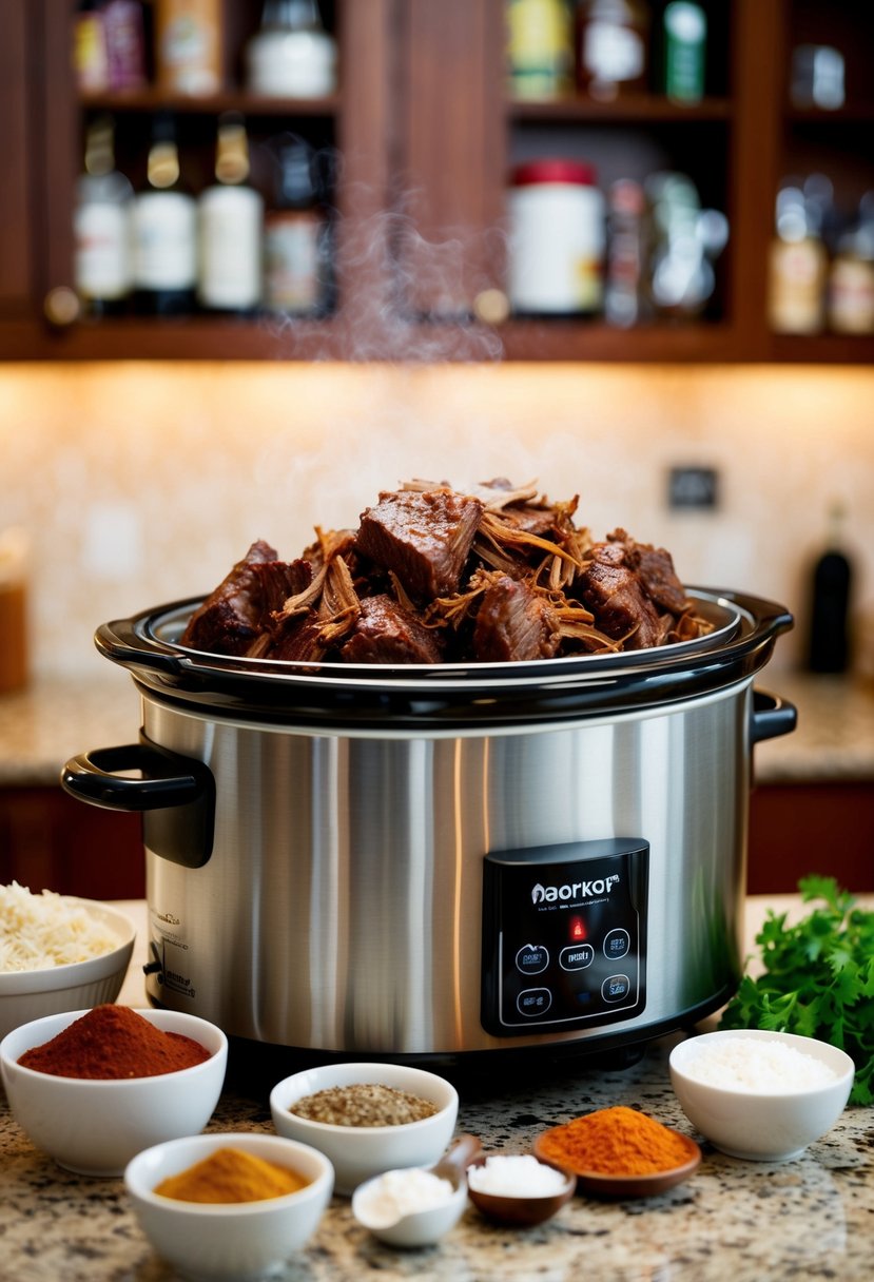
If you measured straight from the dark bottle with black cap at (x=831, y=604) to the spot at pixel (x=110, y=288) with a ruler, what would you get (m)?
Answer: 1.01 m
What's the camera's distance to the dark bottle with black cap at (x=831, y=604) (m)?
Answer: 2.97 m
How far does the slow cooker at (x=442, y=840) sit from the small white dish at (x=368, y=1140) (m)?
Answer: 0.19 m
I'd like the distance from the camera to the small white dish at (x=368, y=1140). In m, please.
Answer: 1.38 m
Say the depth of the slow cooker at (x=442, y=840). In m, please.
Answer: 1.46 m
